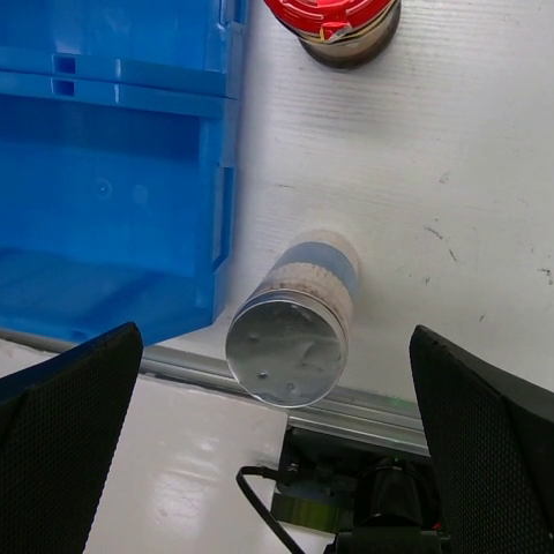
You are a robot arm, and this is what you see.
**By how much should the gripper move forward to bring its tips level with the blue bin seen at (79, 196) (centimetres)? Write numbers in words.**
Twenty centimetres

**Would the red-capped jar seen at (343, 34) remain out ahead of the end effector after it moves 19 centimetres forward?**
Nope

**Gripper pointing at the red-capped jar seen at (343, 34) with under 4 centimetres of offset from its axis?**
Nope

